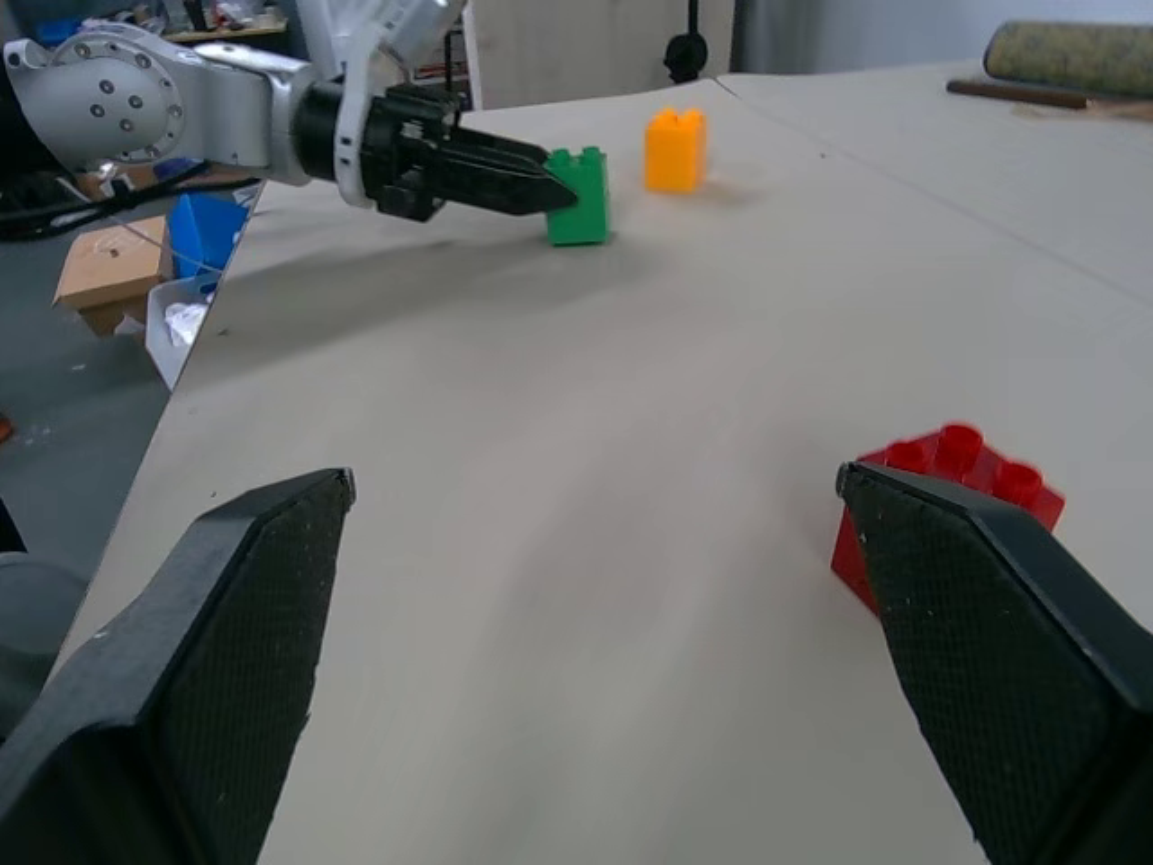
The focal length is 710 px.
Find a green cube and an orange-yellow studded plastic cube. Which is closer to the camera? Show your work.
Green cube: at (582, 224), depth ≈ 36.4 cm
Orange-yellow studded plastic cube: at (678, 136), depth ≈ 42.0 cm
Comparison: 36.4 < 42.0
Closer to the camera: green cube
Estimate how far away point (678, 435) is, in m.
0.237
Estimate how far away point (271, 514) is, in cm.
7.8
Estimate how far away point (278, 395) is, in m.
0.280
